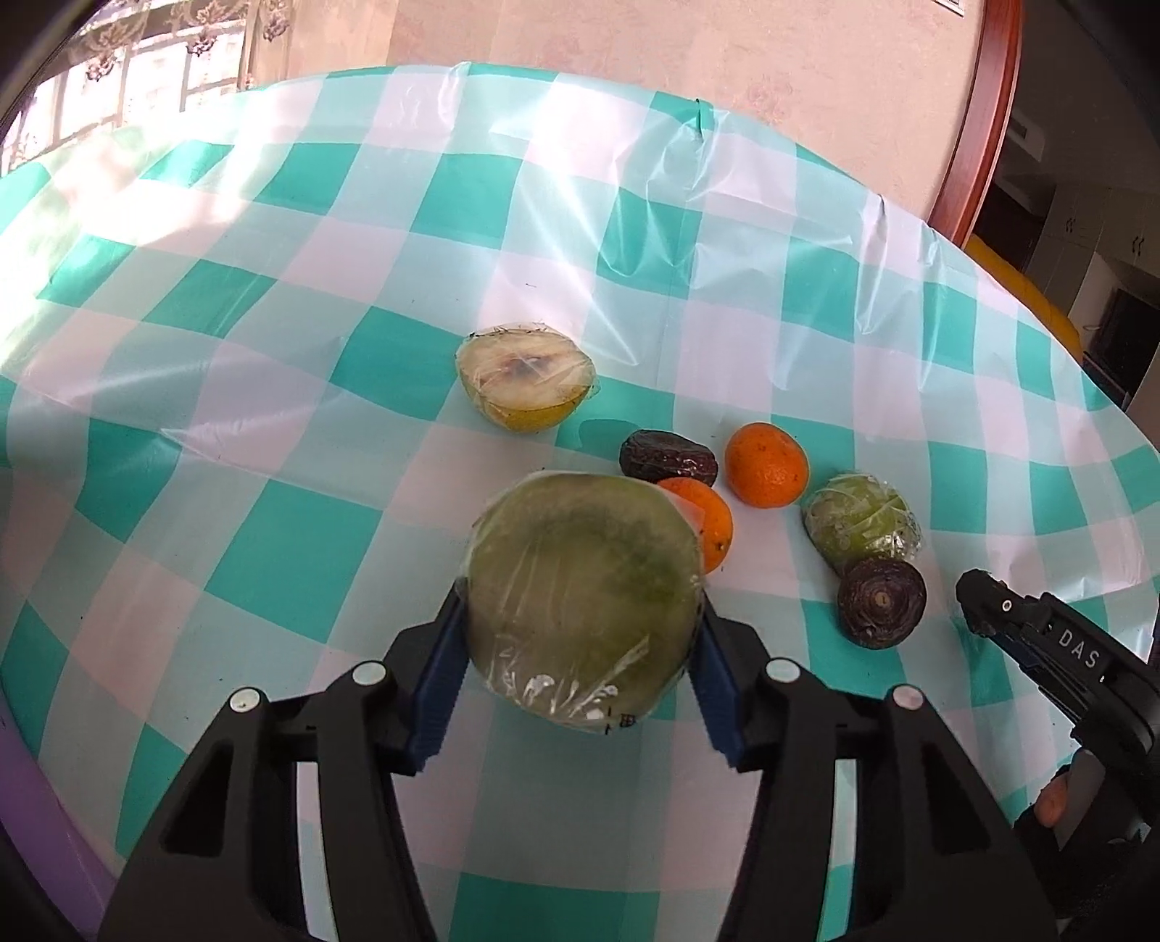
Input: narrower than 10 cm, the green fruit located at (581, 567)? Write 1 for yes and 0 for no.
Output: 1
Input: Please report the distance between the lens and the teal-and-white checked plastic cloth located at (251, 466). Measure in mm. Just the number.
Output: 157
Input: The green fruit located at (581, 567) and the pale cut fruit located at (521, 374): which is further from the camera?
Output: pale cut fruit
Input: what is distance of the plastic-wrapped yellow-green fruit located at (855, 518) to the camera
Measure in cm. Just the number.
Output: 17.4
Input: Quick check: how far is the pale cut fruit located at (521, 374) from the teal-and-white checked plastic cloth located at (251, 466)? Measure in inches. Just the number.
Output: 5.1
